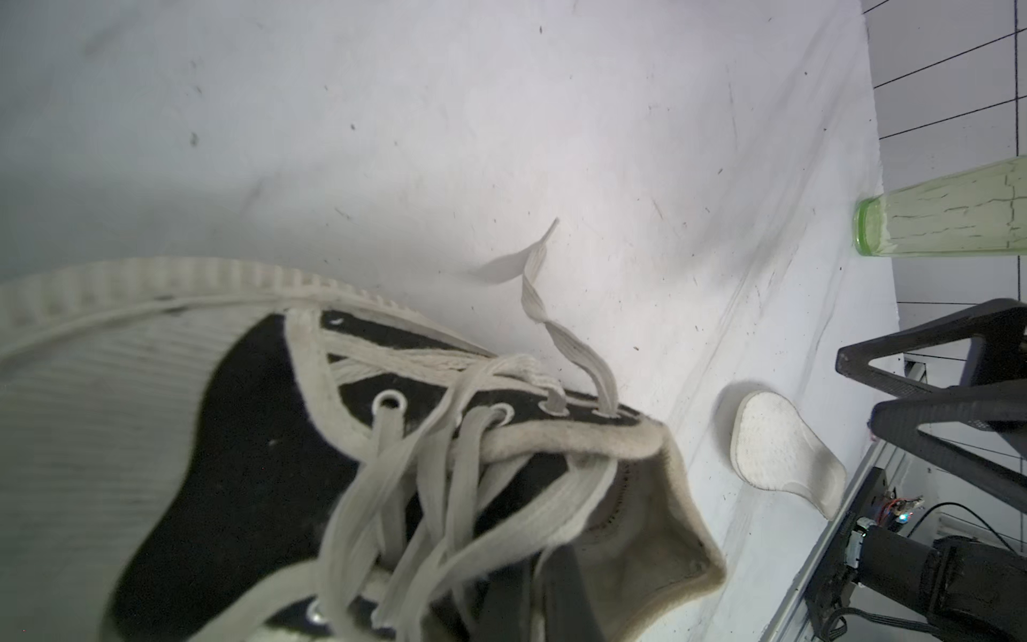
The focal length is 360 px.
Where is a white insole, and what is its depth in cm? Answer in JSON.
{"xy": [779, 456], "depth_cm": 32.6}
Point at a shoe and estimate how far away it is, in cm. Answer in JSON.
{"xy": [269, 451], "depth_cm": 8.5}
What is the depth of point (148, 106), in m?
0.115
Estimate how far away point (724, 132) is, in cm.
26.4
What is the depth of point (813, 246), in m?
0.339
